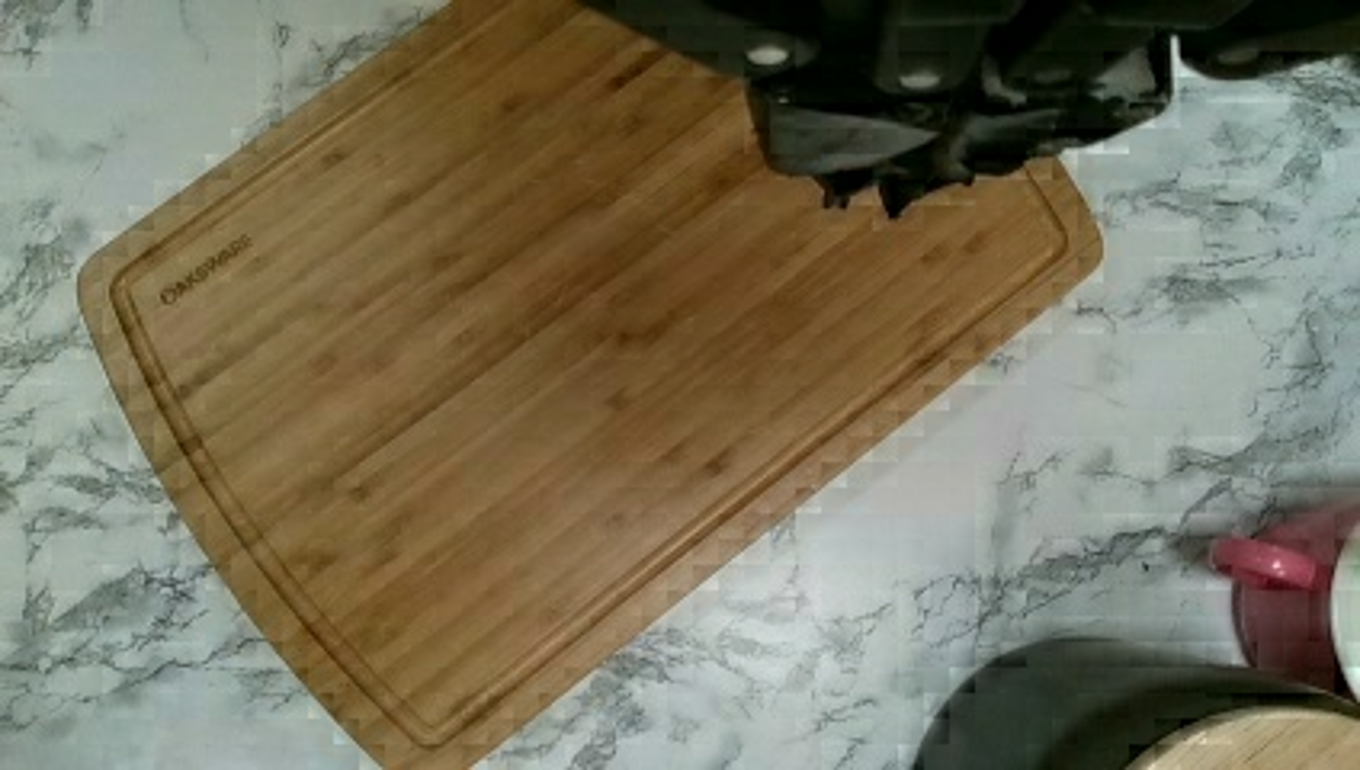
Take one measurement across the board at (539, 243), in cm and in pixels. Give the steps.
True size ≈ 29.0 cm
Edge pixels: (388, 51), (762, 528)
Size in the image = √((762 − 388)² + (528 − 51)²) = 606 px
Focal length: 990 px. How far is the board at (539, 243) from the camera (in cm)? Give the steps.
Distance = focal length × true size / size in the image = 990 × 29.0 / 606 = 47.4 cm
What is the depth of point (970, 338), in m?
0.45
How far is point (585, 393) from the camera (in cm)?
45.0
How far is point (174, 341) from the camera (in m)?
0.46
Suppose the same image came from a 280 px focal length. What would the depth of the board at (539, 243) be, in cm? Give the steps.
Distance = focal length × true size / size in the image = 280 × 29.0 / 606 = 13.4 cm
